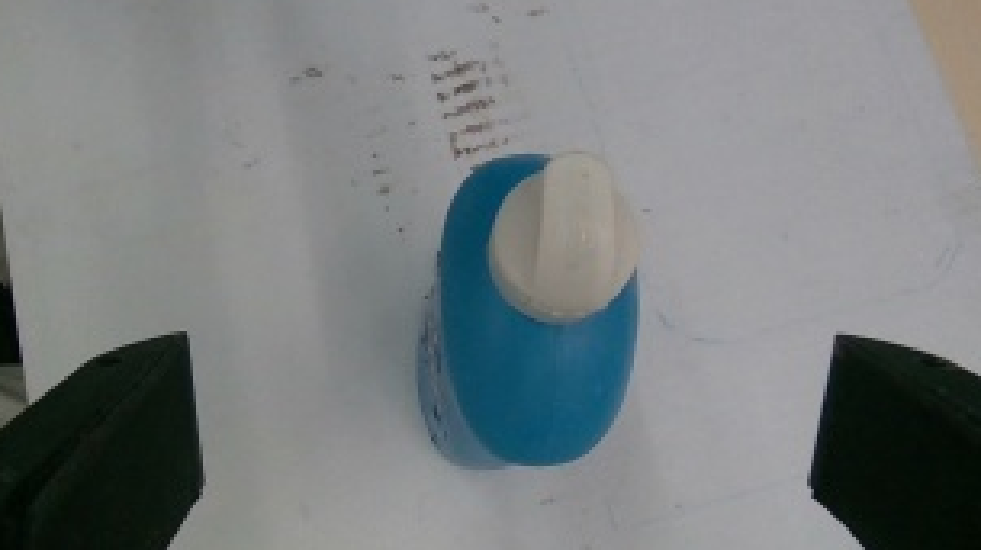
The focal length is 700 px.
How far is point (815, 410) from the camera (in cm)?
34.3
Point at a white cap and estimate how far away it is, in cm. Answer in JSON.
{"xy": [567, 239], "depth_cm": 14.6}
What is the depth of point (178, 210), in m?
0.344
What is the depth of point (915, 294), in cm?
35.9
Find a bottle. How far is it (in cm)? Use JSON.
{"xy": [532, 300], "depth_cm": 15.4}
